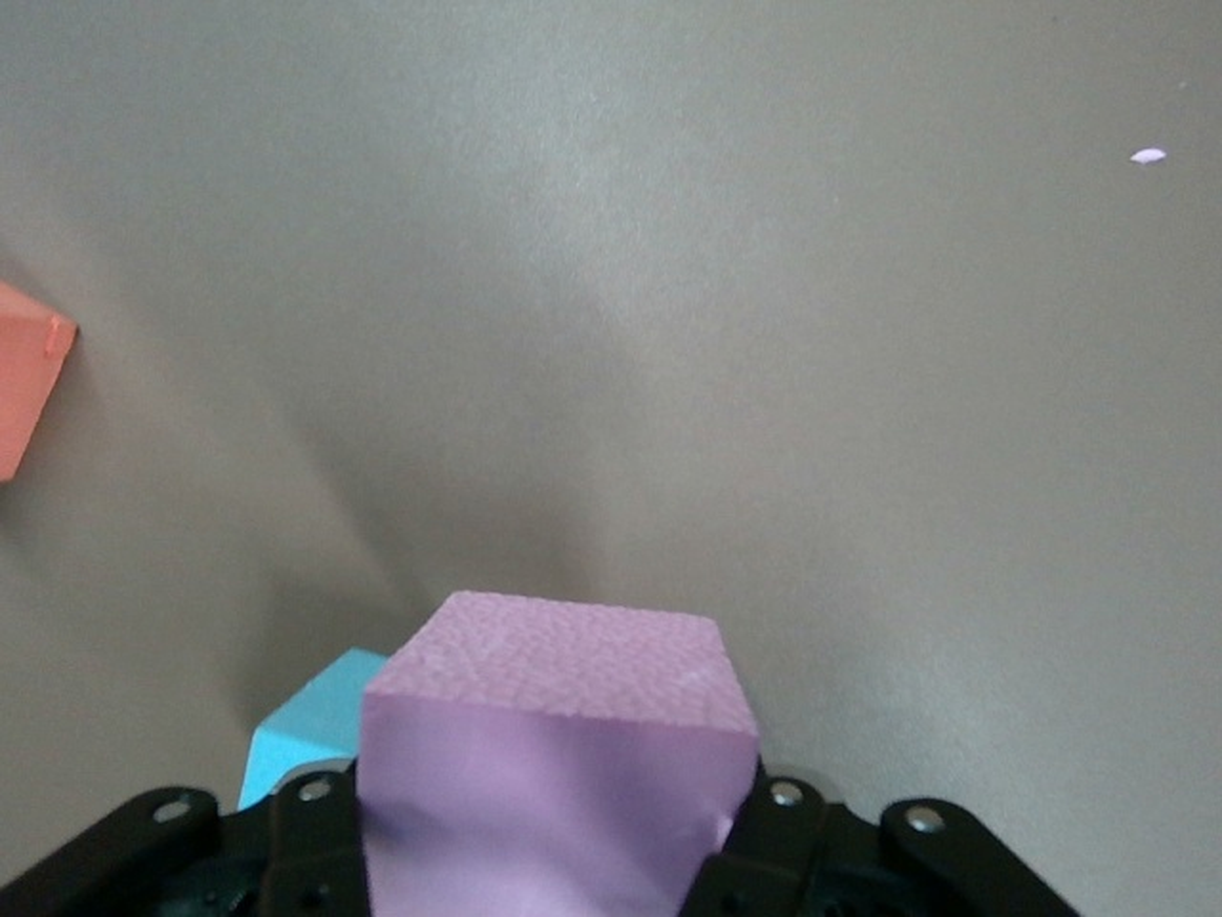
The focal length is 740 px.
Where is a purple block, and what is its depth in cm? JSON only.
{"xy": [558, 749], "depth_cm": 10.7}
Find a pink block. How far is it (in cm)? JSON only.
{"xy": [35, 335], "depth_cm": 23.1}
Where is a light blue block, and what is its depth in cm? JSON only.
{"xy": [316, 726], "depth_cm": 19.8}
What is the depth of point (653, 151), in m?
0.230
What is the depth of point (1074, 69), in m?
0.222
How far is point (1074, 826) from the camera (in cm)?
24.5
